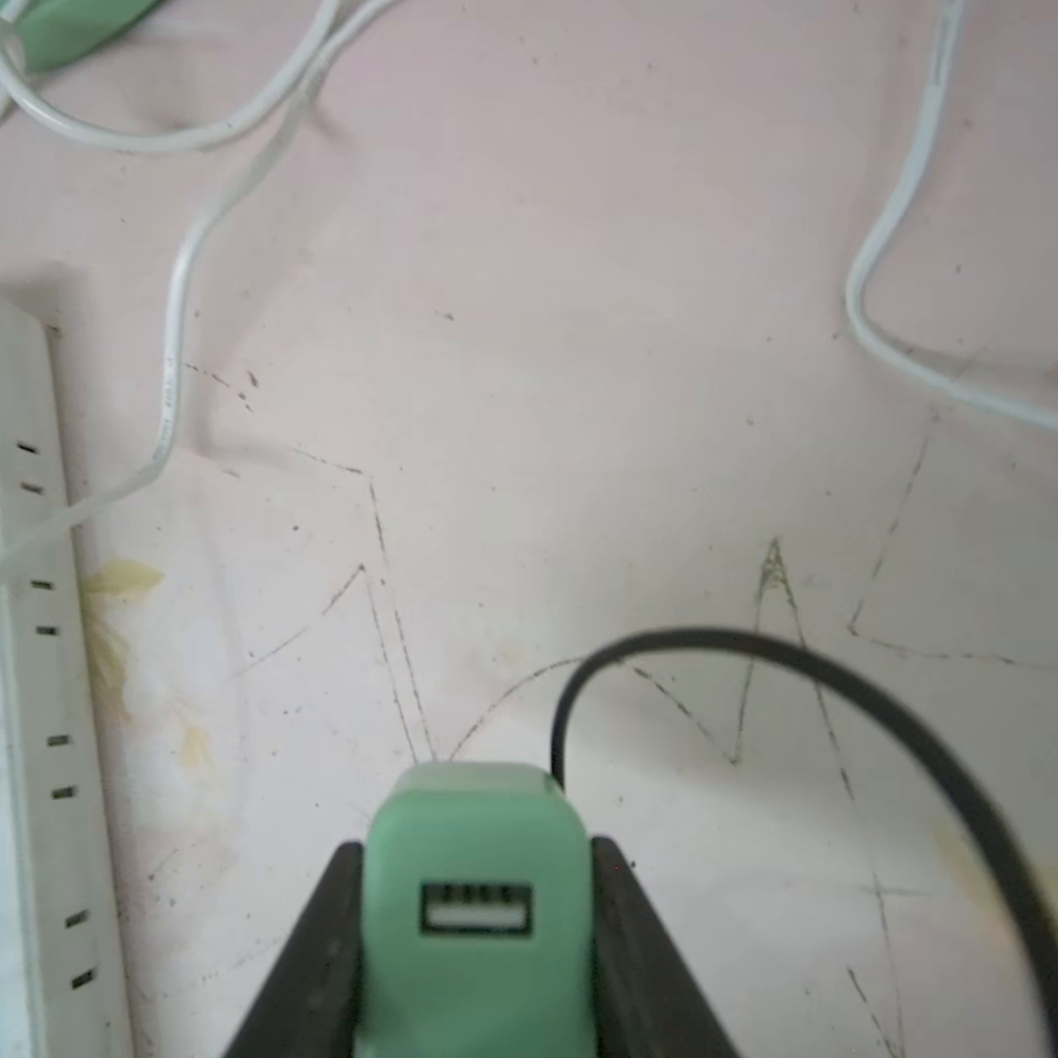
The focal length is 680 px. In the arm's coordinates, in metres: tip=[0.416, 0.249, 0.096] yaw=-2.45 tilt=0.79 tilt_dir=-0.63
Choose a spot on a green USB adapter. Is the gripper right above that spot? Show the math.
Green USB adapter: at (474, 945)
Spot straight below the gripper: (471, 882)
Offset right in the picture ≈ 0.005 m
Offset up in the picture ≈ -0.002 m
Picture right, in the arm's axes = (cos(yaw), sin(yaw)) = (cos(-2.45), sin(-2.45)) = (-0.770, -0.638)
Picture up, in the arm's axes = (-sin(yaw), cos(yaw)) = (0.638, -0.770)
Move = offset right × picture right + offset up × picture up = 0.005 × (-0.770, -0.638) + (-0.002) × (0.638, -0.770) = (-0.005, -0.002) m
New position = tip + move = (0.416, 0.249) + (-0.005, -0.002) = (0.411, 0.247) m
Distance to move = √((-0.005)² + (-0.002)²) = 0.005 m
Lined up (within 0.02 m)? 0.005 < 0.02, so yes
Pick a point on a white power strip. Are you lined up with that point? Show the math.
White power strip: at (30, 629)
Spot straight below the gripper: (471, 882)
Offset right in the picture ≈ -0.138 m
Offset up in the picture ≈ 0.042 m
Picture right, in the arm's axes = (cos(yaw), sin(yaw)) = (cos(-2.45), sin(-2.45)) = (-0.770, -0.638)
Picture up, in the arm's axes = (-sin(yaw), cos(yaw)) = (0.638, -0.770)
Move = offset right × picture right + offset up × picture up = -0.138 × (-0.770, -0.638) + 0.042 × (0.638, -0.770) = (0.133, 0.056) m
New position = tip + move = (0.416, 0.249) + (0.133, 0.056) = (0.549, 0.305) m
Distance to move = √(0.133² + 0.056²) = 0.144 m
Lined up (within 0.02 m)? 0.144 ≥ 0.02, so no
